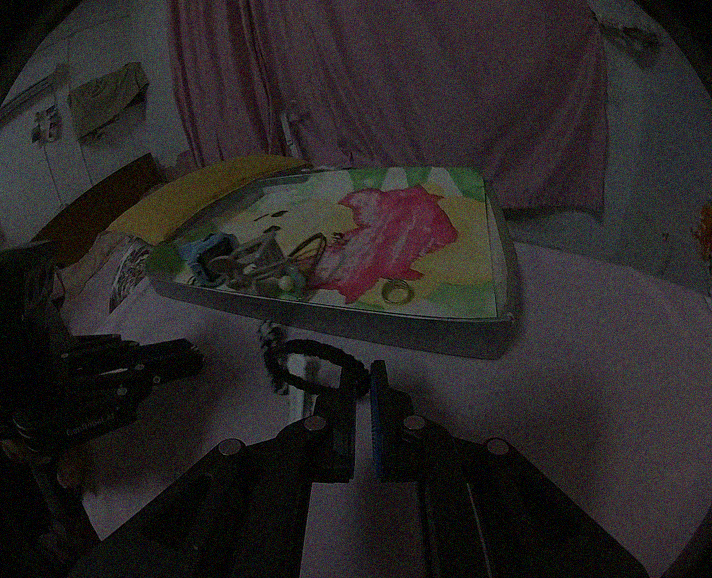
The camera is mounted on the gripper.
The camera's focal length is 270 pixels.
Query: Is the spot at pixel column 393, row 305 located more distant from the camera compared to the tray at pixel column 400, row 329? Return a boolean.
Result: True
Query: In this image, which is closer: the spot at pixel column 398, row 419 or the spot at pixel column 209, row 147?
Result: spot at pixel column 398, row 419
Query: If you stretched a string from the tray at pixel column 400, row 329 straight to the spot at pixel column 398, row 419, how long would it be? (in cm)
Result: 7.2
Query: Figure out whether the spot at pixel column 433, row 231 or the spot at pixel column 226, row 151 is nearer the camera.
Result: spot at pixel column 433, row 231
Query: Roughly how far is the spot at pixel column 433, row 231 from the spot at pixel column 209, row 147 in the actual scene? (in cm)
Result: 193.8
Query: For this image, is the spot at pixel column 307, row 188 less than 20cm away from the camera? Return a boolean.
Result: False
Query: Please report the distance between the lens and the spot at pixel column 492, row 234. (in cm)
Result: 23.0
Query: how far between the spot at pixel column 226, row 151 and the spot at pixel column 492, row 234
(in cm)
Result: 186.0
